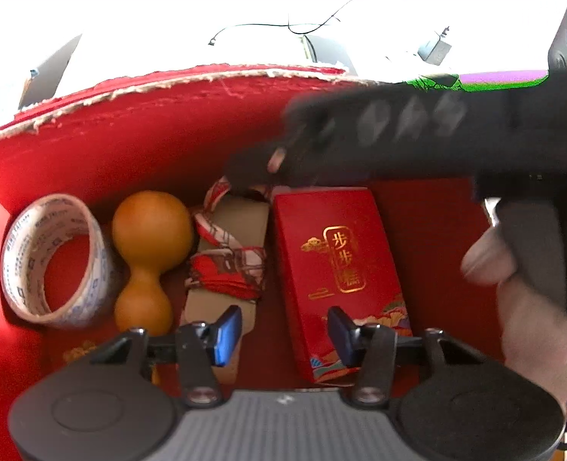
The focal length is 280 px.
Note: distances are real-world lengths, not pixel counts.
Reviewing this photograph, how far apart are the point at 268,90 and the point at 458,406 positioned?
0.155 metres

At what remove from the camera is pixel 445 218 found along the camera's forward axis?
159 millimetres

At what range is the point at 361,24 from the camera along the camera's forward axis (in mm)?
498

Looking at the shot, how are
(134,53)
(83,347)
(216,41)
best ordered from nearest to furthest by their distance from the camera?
(83,347) → (134,53) → (216,41)

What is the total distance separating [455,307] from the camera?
0.156 meters

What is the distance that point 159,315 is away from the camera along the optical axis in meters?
0.159

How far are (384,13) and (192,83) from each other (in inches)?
24.85

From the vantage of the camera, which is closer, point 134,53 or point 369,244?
point 369,244

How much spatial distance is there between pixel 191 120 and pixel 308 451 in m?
0.151

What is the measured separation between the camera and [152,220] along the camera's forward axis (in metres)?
0.160

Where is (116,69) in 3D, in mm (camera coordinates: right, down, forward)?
(-218, -212, 279)

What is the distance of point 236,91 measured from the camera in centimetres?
13.2

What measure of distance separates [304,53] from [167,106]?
1.093 ft

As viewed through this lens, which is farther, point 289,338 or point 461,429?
point 289,338

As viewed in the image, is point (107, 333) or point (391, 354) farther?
point (107, 333)

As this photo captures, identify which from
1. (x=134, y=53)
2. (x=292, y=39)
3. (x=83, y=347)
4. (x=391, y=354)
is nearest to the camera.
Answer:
(x=391, y=354)

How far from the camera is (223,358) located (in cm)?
10.1

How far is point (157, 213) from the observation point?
0.162 meters

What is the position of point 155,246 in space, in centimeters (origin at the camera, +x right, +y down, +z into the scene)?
(-7.9, 0.9, 16.2)

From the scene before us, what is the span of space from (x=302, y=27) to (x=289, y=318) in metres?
0.486

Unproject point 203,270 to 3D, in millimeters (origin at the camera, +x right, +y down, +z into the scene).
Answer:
(-50, 25, 173)

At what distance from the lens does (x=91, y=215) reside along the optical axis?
5.61 inches

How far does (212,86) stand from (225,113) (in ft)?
0.072
